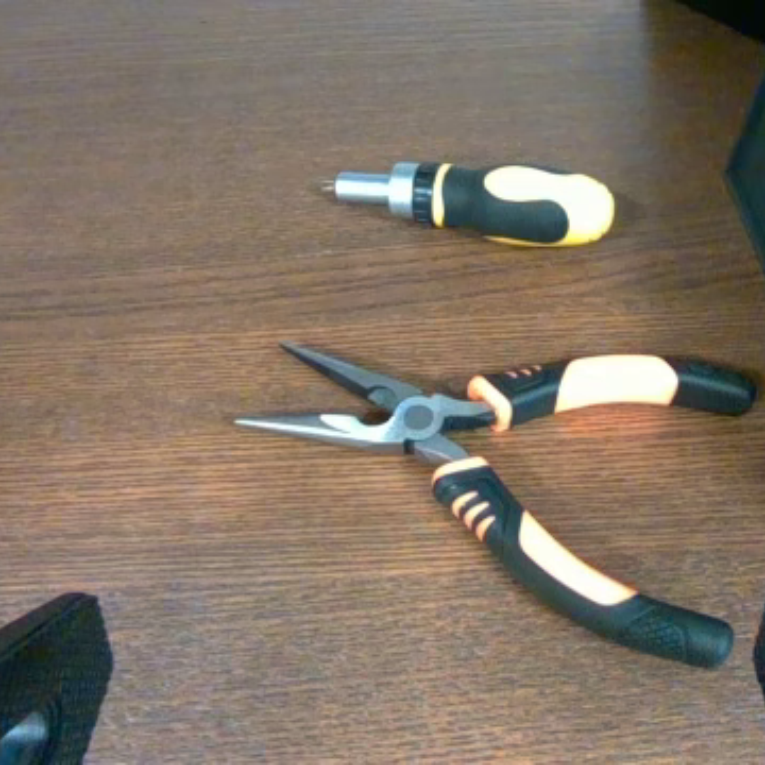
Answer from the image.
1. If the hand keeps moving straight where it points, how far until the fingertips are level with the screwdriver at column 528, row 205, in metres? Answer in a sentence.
In the pointing direction, the distance still to close between the jaws and the screwdriver at column 528, row 205 is 0.184 metres.
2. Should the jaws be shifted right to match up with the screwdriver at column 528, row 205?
yes
